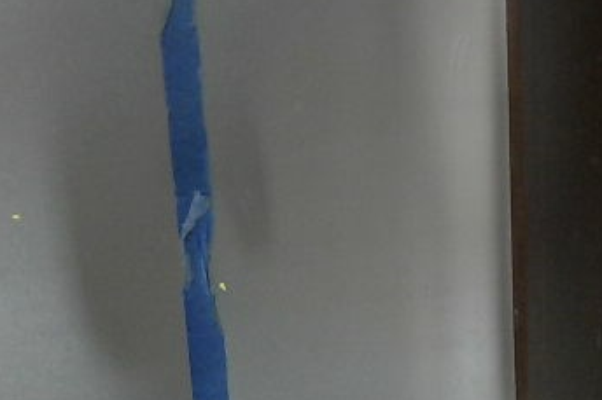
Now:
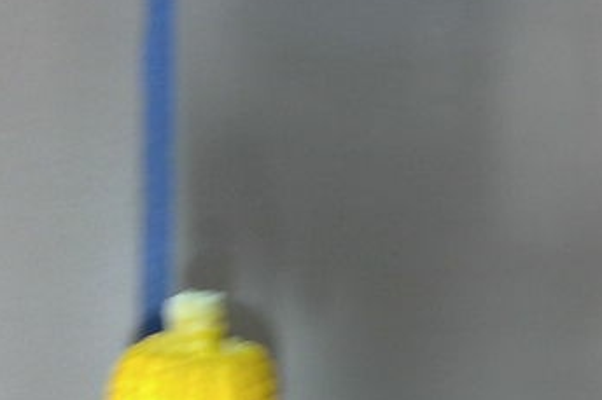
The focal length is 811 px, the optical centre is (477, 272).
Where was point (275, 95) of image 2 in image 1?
out of view
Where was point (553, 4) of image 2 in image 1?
out of view
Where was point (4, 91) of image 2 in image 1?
out of view
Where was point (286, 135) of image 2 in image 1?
out of view
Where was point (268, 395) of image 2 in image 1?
out of view
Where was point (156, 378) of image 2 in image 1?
out of view
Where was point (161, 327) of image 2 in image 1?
out of view
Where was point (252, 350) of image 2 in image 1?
out of view
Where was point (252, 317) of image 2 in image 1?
out of view
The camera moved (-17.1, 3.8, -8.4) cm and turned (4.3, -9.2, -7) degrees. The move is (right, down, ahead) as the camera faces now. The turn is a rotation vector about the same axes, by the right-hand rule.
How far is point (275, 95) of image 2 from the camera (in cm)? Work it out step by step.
In image 1: out of view, so can't triangulate
Depth: about 27.9 cm
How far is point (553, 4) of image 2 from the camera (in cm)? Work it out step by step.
In image 1: out of view, so can't triangulate
Depth: about 29.9 cm
